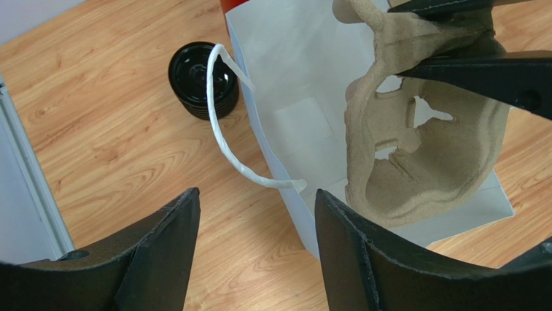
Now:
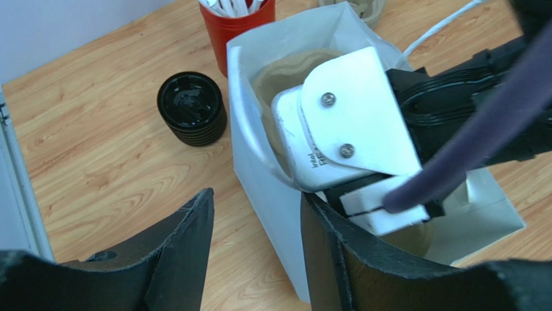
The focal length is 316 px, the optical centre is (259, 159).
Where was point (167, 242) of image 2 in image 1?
on the gripper
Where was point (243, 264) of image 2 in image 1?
[257, 238]
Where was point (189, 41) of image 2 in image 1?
[195, 3]
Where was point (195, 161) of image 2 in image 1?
[207, 135]
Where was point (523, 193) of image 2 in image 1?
[533, 170]
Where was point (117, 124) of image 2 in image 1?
[122, 95]
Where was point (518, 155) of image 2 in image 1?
moved
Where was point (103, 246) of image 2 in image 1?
[117, 221]
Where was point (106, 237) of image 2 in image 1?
[119, 212]
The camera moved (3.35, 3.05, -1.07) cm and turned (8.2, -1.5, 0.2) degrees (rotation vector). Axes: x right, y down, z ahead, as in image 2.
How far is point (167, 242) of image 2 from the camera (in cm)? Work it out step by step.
Match in image 1: it moves with the camera, so can't triangulate
Depth by eye: about 8.4 cm
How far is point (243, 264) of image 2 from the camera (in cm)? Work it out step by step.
Match in image 1: (257, 238)
Lens distortion: small
With the camera's turn undone = (257, 238) rotated by (-8.2, 1.5, -0.2) degrees = (266, 288)
Disparity in y = 288 - 264 = 24 px
Pixels from centre = 288 - 159 = 129 px
Depth = (focal length * move down - pixels from centre * move ahead) / disparity = (316 * 3.05 - 129 * (-1.07)) / 24 = (963.8 - (-138.03)) / 24 = 1101.83 / 24 = 45.9 cm
